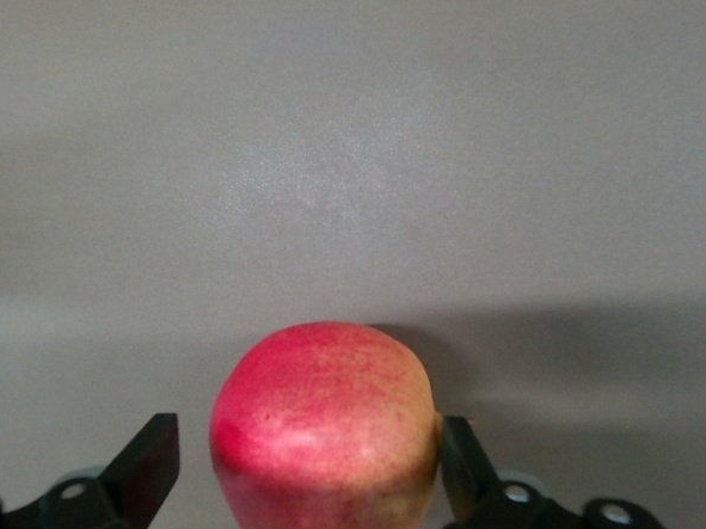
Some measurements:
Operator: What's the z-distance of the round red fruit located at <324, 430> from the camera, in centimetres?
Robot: 12.7 cm
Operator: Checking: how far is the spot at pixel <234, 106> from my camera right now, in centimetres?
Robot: 20.9 cm
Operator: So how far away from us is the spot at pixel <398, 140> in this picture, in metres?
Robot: 0.195 m
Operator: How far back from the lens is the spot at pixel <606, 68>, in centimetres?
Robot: 18.0 cm
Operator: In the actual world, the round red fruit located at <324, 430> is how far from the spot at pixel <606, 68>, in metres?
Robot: 0.171 m
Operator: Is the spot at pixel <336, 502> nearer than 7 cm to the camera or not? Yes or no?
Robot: no
